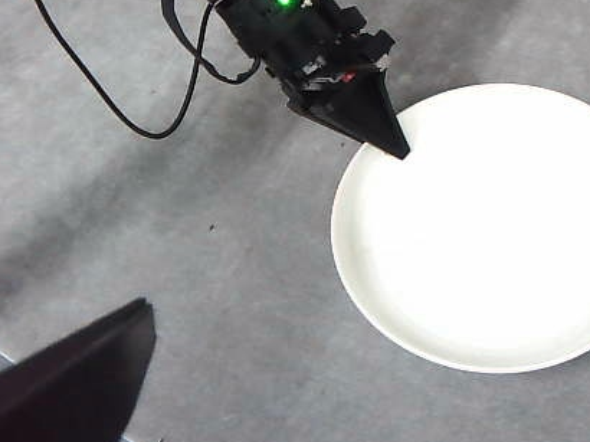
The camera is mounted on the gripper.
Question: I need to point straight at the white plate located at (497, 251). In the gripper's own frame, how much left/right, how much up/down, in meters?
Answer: To center the white plate located at (497, 251) on the tool axis, the gripper moves 0.069 m right and 0.137 m down.

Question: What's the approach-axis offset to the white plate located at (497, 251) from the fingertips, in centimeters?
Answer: Along the gripper's pointing direction, the white plate located at (497, 251) lies ahead of the fingertips by 27.1 cm.

